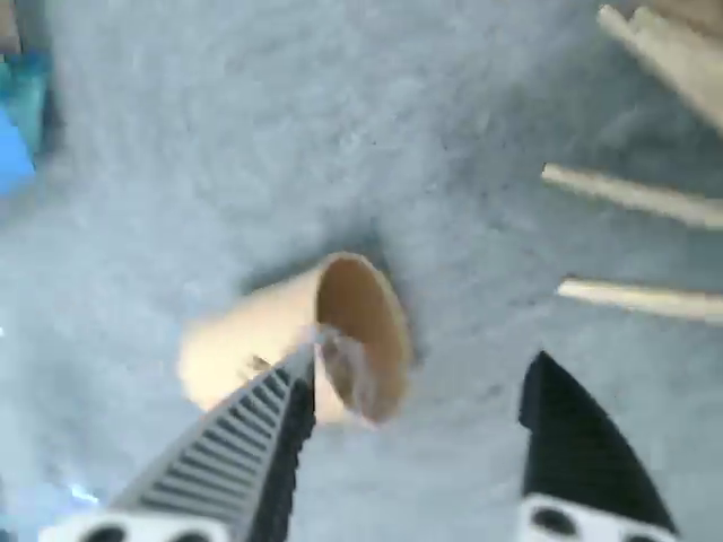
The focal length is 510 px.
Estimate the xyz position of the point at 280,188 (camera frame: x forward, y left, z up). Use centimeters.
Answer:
(26.4, 4.1, 4.5)

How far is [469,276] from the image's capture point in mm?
232

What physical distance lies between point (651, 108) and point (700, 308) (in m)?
0.081

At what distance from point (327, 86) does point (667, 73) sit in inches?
5.78

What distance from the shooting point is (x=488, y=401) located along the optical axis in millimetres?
233

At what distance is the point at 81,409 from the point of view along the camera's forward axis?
12.85 inches

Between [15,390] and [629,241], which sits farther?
[15,390]

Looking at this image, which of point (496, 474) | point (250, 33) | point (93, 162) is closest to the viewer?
point (496, 474)

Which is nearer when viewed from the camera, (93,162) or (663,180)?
(663,180)

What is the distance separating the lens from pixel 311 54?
0.253 metres

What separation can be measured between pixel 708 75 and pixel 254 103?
7.95 inches

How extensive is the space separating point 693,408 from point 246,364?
0.181 metres

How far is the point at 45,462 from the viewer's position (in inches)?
13.49

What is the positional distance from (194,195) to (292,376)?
0.199m

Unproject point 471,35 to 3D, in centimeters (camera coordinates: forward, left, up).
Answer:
(22.6, -4.9, 10.5)

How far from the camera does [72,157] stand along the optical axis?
0.313 meters

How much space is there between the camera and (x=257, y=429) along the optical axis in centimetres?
9.7

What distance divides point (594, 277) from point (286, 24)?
0.624 feet

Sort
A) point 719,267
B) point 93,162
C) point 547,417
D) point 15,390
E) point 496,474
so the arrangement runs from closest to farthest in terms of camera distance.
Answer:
point 547,417
point 719,267
point 496,474
point 93,162
point 15,390

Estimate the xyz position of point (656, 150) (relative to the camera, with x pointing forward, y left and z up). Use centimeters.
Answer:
(20.4, -11.8, 4.9)

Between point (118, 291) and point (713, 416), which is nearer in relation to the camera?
point (713, 416)

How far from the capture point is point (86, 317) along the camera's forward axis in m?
0.319

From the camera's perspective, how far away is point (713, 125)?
196 millimetres
